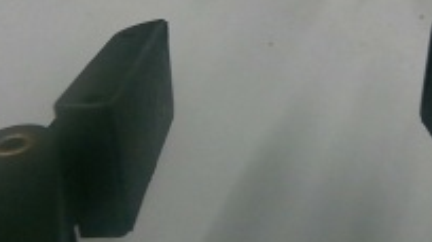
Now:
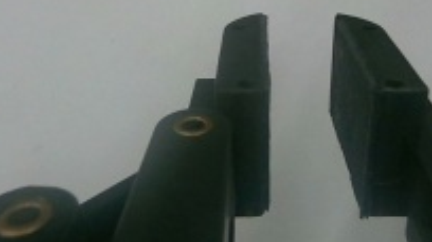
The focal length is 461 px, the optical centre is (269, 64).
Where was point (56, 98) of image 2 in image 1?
out of view
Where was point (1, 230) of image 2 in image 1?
on the gripper
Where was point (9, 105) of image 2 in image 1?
out of view
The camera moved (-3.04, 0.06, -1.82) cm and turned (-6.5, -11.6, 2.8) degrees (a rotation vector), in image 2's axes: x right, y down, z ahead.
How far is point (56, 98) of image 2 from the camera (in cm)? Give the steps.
Same point in image 1: out of view, so can't triangulate
Depth ≈ 19.2 cm
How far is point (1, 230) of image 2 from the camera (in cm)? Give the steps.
Same point in image 1: it moves with the camera, so can't triangulate
Depth ≈ 5.7 cm
